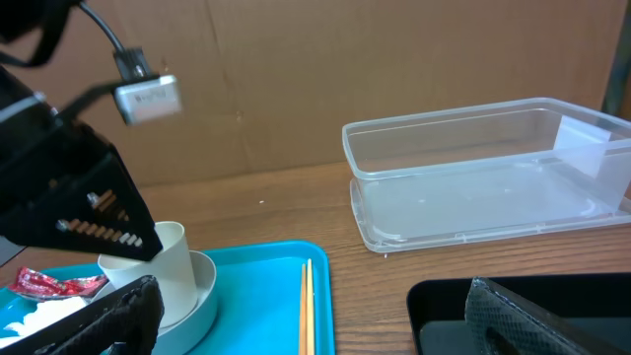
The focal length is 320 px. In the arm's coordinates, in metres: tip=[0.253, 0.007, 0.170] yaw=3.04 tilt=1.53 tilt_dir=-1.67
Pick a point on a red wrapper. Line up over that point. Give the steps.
Red wrapper: pixel (47, 284)
Where the gripper would land: below the picture
Error right in the picture ≈ -0.338 m
Error up in the picture ≈ 0.204 m
Picture right, in the arm's axes = (cos(yaw), sin(yaw)) = (cos(3.04), sin(3.04)) = (-0.995, 0.101)
Picture up, in the arm's axes = (-sin(yaw), cos(yaw)) = (-0.101, -0.995)
Move = error right * picture right + error up * picture up = -0.338 * (-0.995, 0.101) + 0.204 * (-0.101, -0.995) = (0.316, -0.237) m
Goal = tip + move = (0.253, 0.007) + (0.316, -0.237) = (0.569, -0.230) m
Length of the move = sqrt(0.316^2 + (-0.237)^2) = 0.395 m
Lined up already (within 0.02 m)? 0.395 >= 0.02, so no
